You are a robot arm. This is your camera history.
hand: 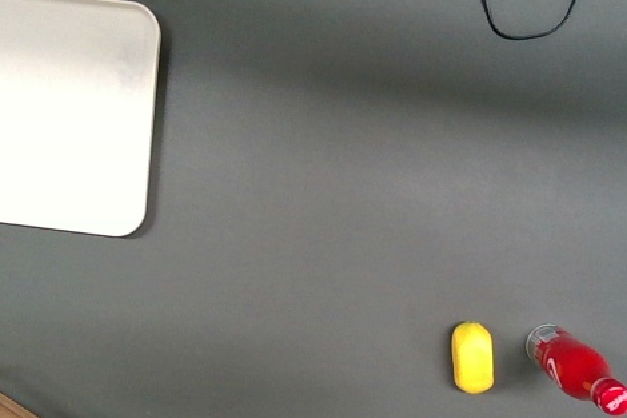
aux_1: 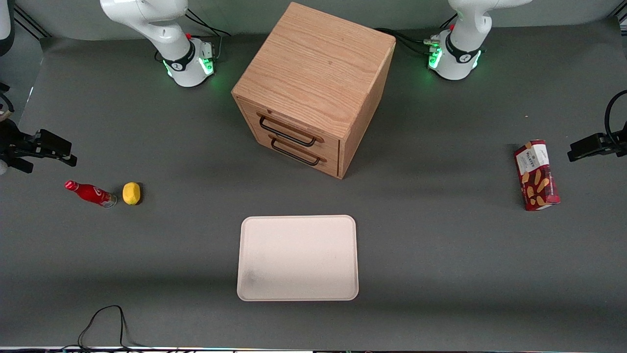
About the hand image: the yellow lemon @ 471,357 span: 3.1 in
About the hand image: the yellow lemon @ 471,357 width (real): 1.8 in
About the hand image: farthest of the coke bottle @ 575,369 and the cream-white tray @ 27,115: the cream-white tray
